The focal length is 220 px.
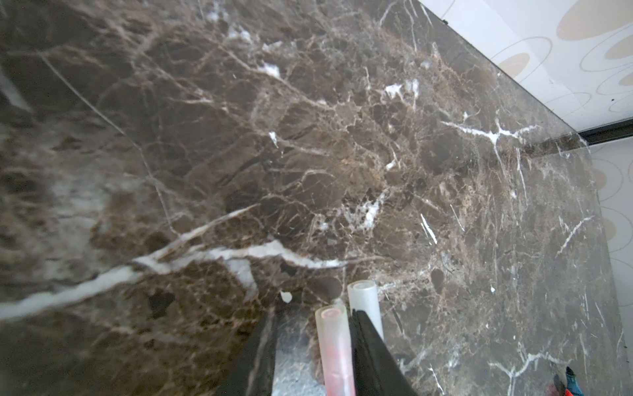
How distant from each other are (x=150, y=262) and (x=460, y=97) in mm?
271

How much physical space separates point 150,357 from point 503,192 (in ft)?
1.04

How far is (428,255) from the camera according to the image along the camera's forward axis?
16.2 centimetres

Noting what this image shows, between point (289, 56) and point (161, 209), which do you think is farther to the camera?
point (289, 56)

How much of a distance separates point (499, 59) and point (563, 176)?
217 mm

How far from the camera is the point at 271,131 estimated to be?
11.1 centimetres

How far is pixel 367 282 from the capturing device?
0.12m

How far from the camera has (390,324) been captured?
0.14 meters

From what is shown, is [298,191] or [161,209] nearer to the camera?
[161,209]

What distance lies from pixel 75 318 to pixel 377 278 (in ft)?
0.43

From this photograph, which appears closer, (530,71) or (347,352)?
(347,352)

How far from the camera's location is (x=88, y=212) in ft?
0.24

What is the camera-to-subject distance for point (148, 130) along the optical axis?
85 mm

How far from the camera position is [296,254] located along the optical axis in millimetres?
110

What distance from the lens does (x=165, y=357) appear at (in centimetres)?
8.0

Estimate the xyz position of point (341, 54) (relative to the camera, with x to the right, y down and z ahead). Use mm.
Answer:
(18, -86, 142)

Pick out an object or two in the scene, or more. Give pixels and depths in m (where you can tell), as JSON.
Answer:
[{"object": "clear cap", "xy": [365, 302]}, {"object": "pink-tinted cap", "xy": [333, 346], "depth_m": 0.104}]

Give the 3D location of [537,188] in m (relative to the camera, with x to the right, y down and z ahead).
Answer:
(0.301, -0.012, 0.297)
